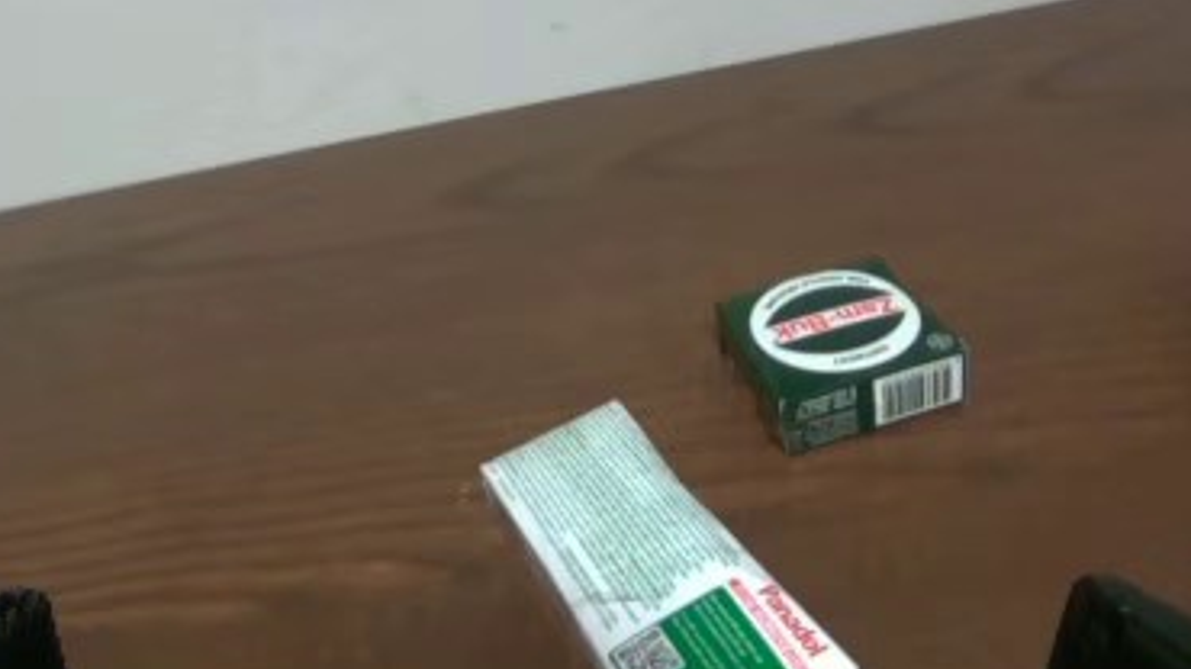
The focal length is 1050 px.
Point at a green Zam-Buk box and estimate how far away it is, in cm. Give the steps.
Position in the image: (851, 358)
Opposite edges: (747, 380), (938, 321)
Span in the image = √((938 − 747)² + (380 − 321)²) = 200 px
Actual span ≈ 6.5 cm
Distance from the camera = focal length × actual span / span in the image = 1050 × 6.5 / 200 = 34.1 cm
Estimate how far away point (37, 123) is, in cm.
60.9
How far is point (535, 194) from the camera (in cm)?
52.4
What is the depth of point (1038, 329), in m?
0.365
